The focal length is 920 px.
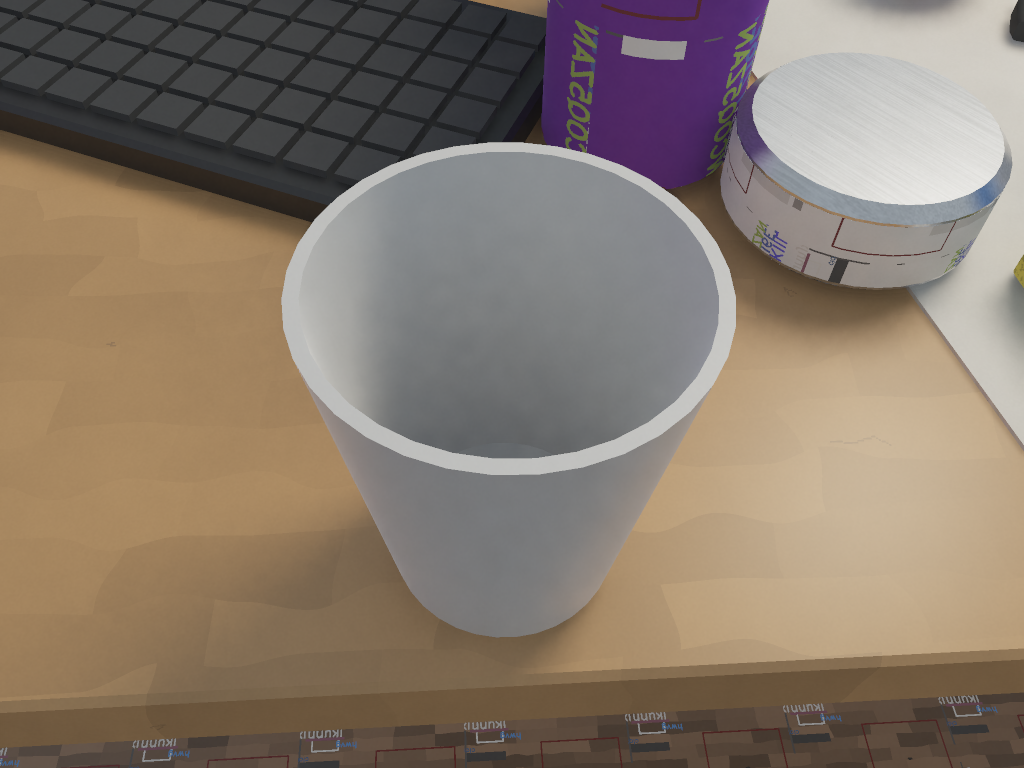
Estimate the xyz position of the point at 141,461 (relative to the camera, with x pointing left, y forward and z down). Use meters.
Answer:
(0.100, 0.250, 0.021)

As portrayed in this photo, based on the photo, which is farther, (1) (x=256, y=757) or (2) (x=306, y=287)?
(1) (x=256, y=757)

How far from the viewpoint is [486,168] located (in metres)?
0.191

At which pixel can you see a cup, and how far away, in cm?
(507, 362), 23.0 cm

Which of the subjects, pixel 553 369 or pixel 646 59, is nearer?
pixel 553 369

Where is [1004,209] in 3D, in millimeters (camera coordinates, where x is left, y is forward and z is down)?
(-169, 317, -60)

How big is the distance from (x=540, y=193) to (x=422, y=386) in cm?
5.8

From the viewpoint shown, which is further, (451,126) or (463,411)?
(451,126)

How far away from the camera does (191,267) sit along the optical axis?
295mm

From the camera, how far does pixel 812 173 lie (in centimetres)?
27.3

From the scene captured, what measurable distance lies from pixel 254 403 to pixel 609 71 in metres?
0.146

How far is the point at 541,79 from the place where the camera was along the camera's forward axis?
1.107 ft

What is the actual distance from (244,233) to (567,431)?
137 millimetres

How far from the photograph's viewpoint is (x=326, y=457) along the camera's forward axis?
25.2cm

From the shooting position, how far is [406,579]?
218mm

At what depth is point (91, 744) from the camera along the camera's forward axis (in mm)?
896

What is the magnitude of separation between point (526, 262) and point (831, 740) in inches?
33.80

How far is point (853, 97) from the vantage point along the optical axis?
29.6cm
